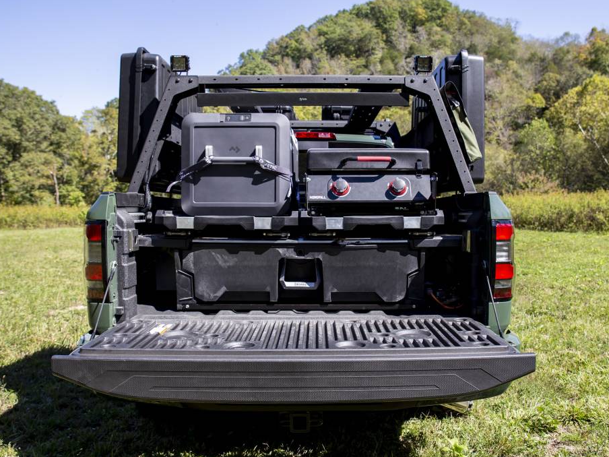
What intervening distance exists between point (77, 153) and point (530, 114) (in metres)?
45.6

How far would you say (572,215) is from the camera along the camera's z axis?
57.7ft

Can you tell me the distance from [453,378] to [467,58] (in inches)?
89.7

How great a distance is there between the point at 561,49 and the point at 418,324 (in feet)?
273

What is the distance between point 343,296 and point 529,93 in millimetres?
59458

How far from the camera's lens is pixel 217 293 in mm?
2898

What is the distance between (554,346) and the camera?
4.64 m

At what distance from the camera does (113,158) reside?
46.3 meters

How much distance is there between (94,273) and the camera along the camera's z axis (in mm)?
2681

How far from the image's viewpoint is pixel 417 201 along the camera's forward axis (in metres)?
2.82

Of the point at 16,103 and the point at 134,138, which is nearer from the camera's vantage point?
the point at 134,138

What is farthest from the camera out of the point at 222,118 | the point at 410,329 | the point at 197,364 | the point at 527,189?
the point at 527,189

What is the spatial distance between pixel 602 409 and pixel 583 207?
16276mm

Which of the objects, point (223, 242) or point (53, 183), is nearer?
point (223, 242)

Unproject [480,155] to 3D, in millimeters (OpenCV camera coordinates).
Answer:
(1163, -482, 3078)

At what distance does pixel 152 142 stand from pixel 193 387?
174 centimetres

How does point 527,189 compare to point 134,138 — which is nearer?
point 134,138

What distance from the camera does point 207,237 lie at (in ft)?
9.58

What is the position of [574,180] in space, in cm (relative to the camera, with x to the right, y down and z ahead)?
(1876, -330, 3216)

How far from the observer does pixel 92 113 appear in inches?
2158

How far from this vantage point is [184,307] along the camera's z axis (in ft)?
9.65

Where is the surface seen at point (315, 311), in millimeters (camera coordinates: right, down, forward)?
(71, 514, 2927)

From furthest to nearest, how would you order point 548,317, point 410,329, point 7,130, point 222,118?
point 7,130
point 548,317
point 222,118
point 410,329
